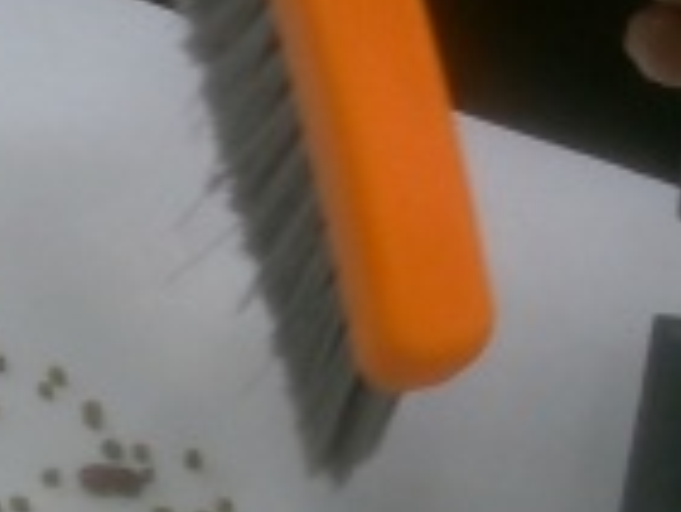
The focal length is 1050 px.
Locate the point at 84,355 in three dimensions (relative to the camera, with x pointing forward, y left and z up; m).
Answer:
(0.304, 0.076, -0.029)

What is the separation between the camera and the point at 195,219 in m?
0.39

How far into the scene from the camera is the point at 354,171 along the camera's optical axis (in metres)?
0.17

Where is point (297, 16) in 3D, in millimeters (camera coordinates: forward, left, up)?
(177, 8, 39)

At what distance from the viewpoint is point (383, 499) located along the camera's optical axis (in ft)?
0.94

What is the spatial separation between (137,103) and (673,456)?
1.313 feet

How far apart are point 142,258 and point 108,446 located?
101 millimetres

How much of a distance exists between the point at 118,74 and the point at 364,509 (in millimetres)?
282

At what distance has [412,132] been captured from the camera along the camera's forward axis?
17.4 centimetres

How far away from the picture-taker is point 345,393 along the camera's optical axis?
19.1cm

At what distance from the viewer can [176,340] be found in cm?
32.3

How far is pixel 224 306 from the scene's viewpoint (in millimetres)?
347

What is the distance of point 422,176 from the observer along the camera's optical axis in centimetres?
17.2

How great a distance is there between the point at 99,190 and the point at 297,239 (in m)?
0.21

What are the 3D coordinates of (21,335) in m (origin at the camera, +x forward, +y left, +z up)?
(0.303, 0.095, -0.024)

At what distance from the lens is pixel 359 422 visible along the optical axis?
0.19 meters
